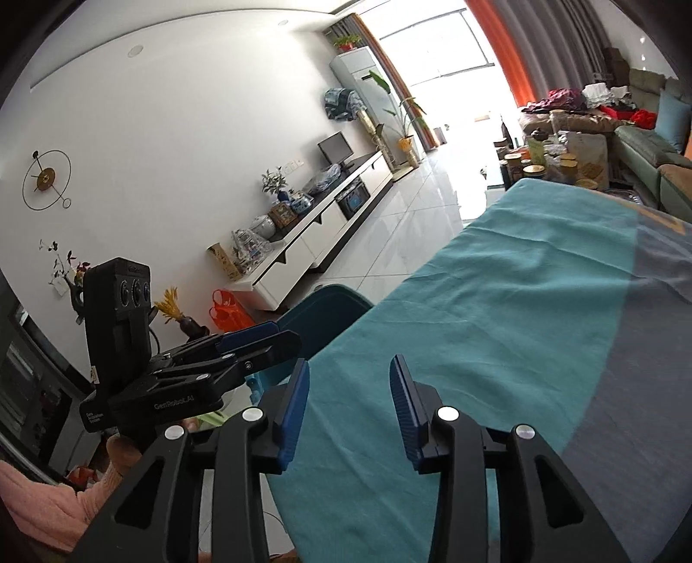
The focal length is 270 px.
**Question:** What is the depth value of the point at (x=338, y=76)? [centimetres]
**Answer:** Close to 248.1 cm.

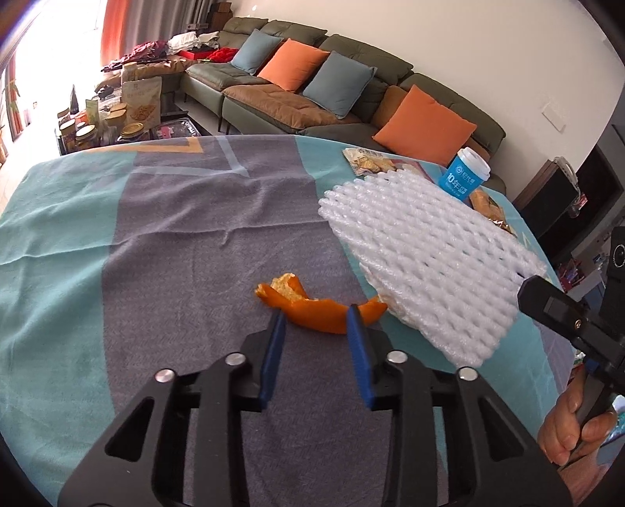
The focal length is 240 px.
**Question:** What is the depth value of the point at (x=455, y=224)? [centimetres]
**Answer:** Close to 9.8 cm.

